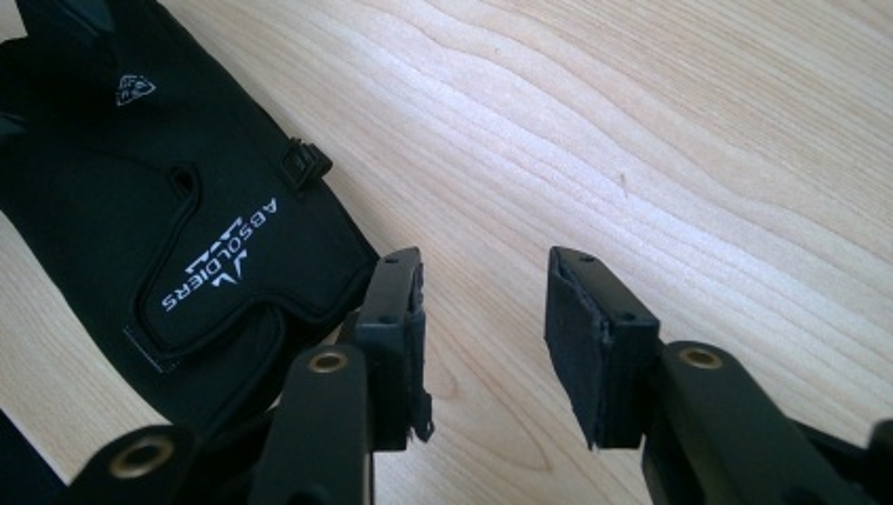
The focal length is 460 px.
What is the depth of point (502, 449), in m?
0.159
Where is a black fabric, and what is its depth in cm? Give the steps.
Position in the image: (199, 247)
Edge pixels: (62, 290), (243, 93)
Span in pixels = √((243 − 62)² + (290 − 93)²) = 268 px
True span ≈ 9.8 cm
Depth = focal length × true span ÷ span in pixels = 460 × 9.8 ÷ 268 = 16.8 cm
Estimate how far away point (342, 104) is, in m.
0.195
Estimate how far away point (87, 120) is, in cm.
17.8
